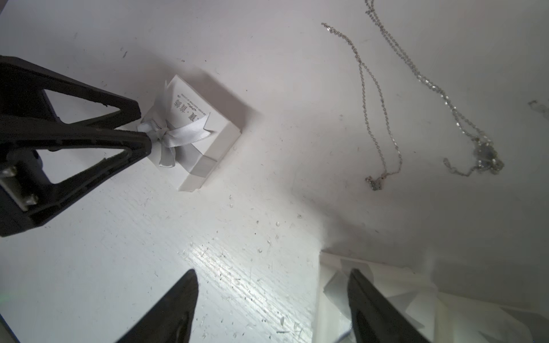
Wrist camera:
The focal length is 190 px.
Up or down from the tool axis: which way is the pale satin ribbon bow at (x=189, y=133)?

up

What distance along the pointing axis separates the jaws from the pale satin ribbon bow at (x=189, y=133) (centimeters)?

10.3

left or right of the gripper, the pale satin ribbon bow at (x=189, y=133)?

left

